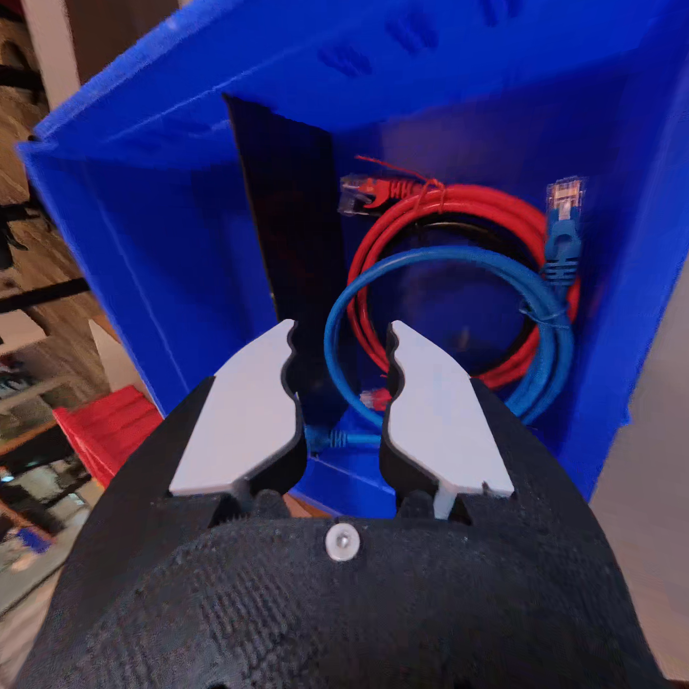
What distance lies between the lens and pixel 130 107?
0.399 feet

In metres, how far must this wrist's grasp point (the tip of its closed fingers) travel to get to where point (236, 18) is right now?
0.107

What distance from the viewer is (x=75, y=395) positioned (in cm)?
479.3

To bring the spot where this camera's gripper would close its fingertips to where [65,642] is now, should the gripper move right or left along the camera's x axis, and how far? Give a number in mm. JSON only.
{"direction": "left", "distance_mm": 40}

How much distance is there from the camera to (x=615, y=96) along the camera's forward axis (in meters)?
0.110

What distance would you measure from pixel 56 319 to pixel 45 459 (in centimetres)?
171.2

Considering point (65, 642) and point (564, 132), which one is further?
point (564, 132)

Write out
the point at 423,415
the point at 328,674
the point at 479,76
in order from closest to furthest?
the point at 328,674
the point at 423,415
the point at 479,76

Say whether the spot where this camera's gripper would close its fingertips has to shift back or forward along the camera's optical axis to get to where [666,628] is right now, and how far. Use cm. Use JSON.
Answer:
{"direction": "forward", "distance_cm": 6.6}

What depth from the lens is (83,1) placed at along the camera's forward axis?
218 mm

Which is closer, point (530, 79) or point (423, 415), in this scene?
point (423, 415)

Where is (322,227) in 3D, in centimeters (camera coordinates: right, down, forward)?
(-1.3, -7.0, 17.2)

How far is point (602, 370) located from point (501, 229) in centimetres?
7.5

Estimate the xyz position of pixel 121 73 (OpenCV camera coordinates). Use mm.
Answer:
(-77, -93, 99)

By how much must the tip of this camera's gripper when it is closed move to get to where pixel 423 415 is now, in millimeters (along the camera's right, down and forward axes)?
(22, 28, -65)

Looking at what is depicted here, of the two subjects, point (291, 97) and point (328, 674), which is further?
point (291, 97)

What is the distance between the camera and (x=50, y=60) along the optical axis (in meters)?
0.268

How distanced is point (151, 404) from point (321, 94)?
53.6 centimetres

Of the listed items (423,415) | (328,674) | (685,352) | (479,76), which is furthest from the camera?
(685,352)

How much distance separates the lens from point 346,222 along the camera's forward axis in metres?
0.186

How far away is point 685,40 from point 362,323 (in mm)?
150

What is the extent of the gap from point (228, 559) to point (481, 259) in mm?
128

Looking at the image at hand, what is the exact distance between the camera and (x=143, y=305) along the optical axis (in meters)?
0.221

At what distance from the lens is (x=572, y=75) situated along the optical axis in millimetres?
113

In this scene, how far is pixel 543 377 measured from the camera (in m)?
0.132

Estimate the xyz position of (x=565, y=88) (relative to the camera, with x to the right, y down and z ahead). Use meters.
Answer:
(0.089, -0.103, 0.116)

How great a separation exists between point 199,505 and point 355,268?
0.138 m
